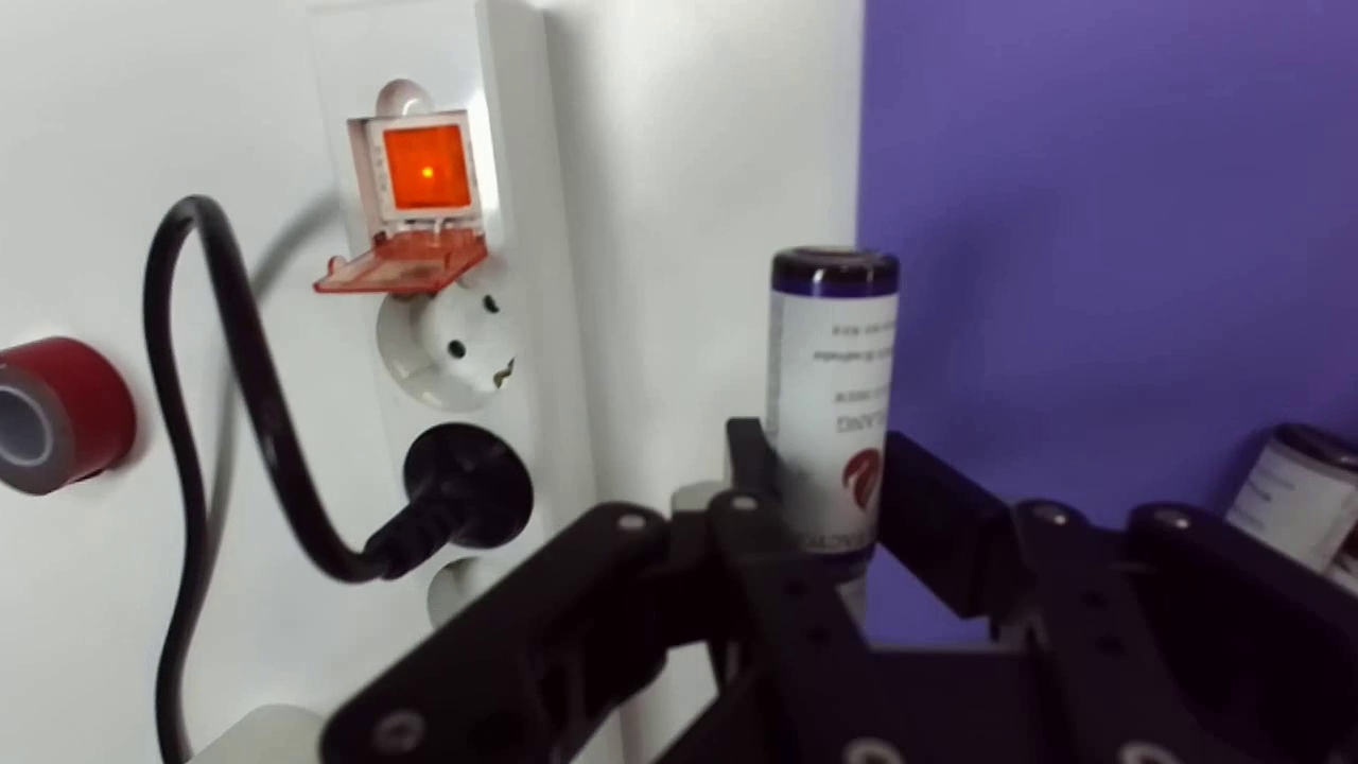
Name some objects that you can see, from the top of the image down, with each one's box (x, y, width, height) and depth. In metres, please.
- purple mat: [858, 0, 500, 643]; 0.204 m
- white power strip: [308, 0, 287, 585]; 0.226 m
- red tape roll: [0, 337, 136, 157]; 0.271 m
- black power plug: [365, 423, 169, 155]; 0.213 m

